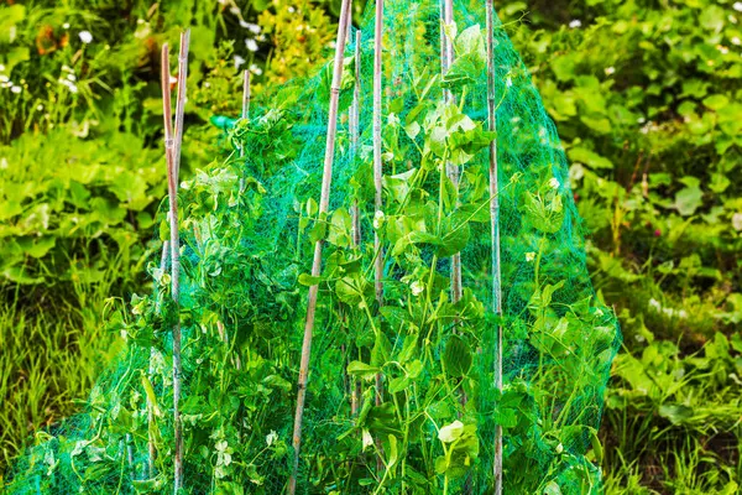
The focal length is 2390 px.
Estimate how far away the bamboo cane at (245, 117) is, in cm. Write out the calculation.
Edge pixels: (247, 69), (243, 155)
Real size ~ 16.5 cm
Apparent size = sqrt((247 - 243)**2 + (155 - 69)**2) = 86 px
Depth = focal length * real size / apparent size = 2390 * 16.5 / 86 = 458.5 cm
